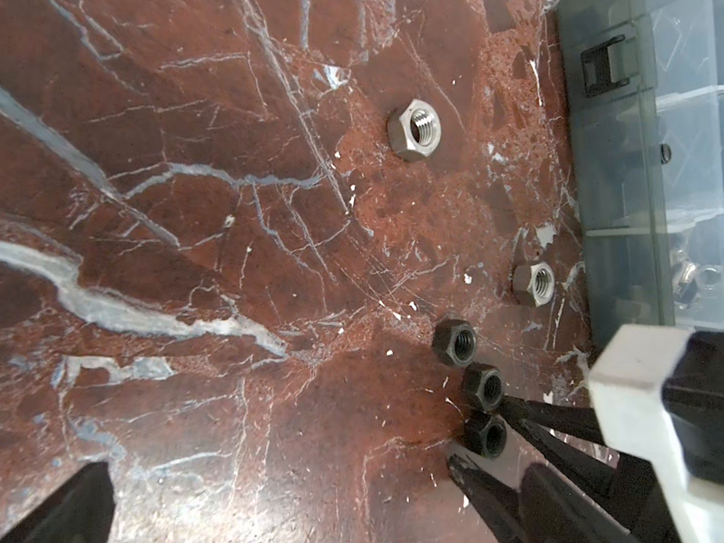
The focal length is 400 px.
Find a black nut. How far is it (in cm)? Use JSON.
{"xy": [456, 341], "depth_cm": 21.5}
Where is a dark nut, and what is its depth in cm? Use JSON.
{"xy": [484, 439], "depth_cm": 21.5}
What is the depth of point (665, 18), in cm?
26.3
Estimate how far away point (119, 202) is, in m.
0.139
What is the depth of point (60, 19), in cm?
13.1
